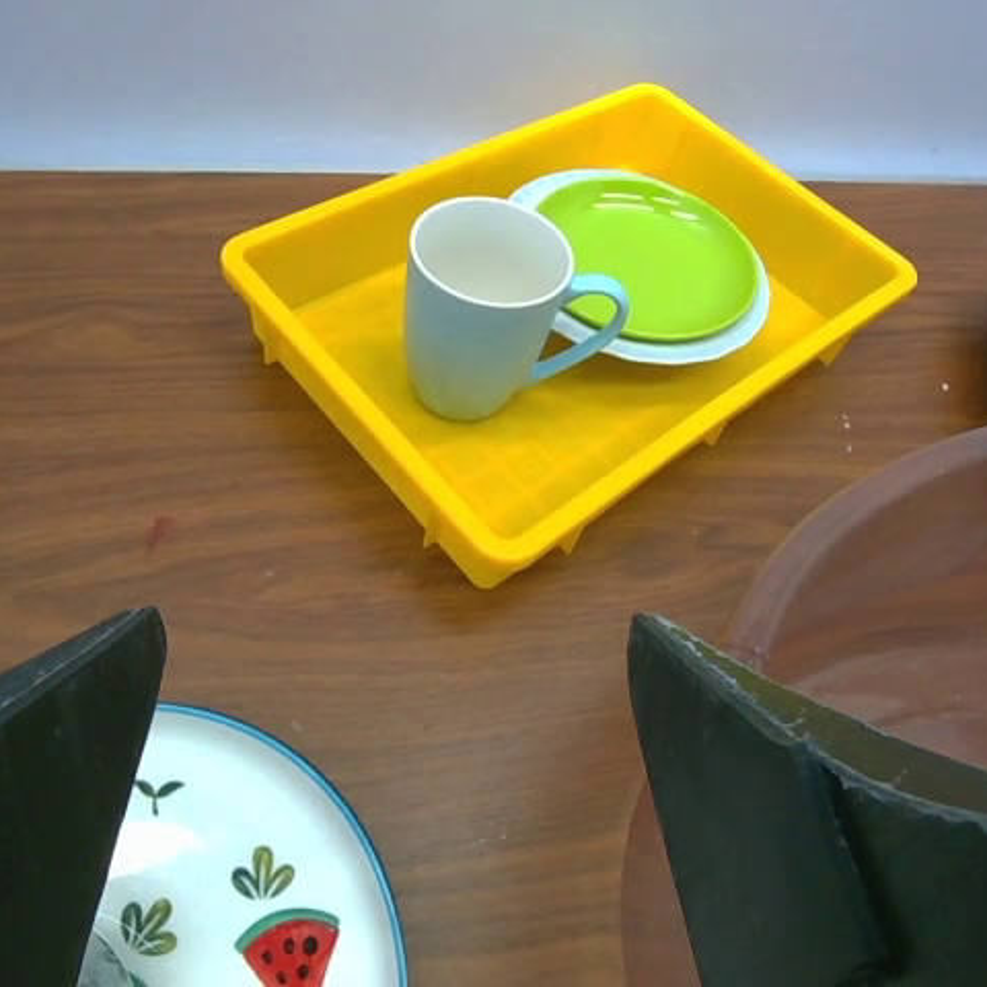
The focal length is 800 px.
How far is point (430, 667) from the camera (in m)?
0.39
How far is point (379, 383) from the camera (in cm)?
47.7
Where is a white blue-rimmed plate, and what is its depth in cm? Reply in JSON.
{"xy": [247, 879], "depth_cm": 28.9}
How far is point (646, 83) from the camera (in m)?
0.60
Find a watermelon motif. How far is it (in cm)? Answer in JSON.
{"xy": [288, 944], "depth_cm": 28.0}
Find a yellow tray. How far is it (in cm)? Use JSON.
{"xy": [508, 488], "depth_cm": 44.8}
